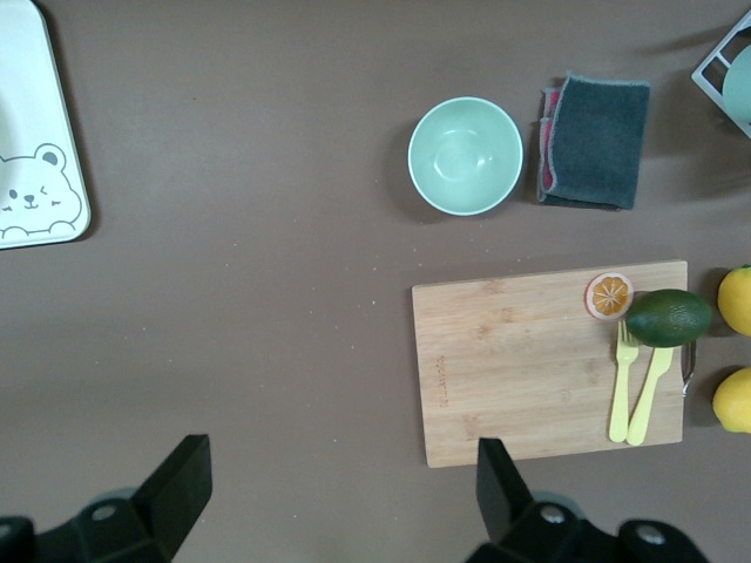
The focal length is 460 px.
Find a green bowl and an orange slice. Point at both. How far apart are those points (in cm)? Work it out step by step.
Green bowl: at (465, 157), depth ~ 50.5 cm
Orange slice: at (608, 296), depth ~ 53.1 cm
Offset in the image plane ~ 23.3 cm
Depth offset = 53.1 - 50.5 = 2.6 cm
Distance = sqrt(offset in the image plane**2 + depth offset**2) = sqrt(23.3**2 + 2.6**2) = 23.4 cm
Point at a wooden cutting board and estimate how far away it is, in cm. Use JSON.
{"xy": [518, 363], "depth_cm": 55.0}
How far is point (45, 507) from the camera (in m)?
0.600
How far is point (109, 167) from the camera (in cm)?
52.1
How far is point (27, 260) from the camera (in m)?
0.541
